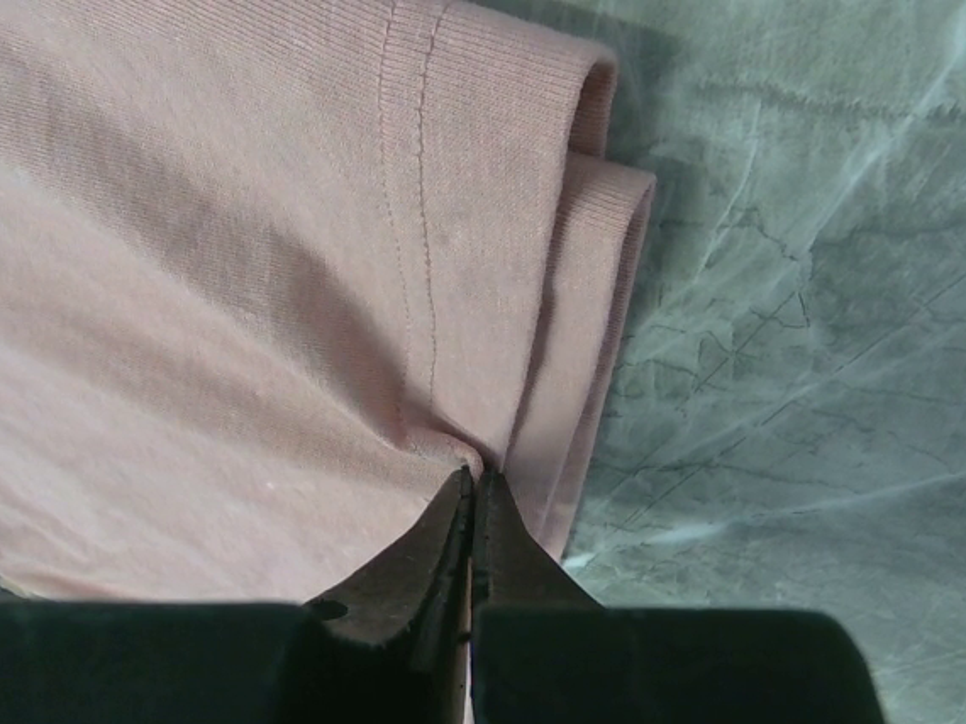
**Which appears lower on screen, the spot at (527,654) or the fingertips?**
the spot at (527,654)

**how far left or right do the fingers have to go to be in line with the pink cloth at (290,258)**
left 1.4 inches

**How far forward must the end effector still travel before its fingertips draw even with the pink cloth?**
1.0 inches

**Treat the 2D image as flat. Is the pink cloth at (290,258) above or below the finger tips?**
above

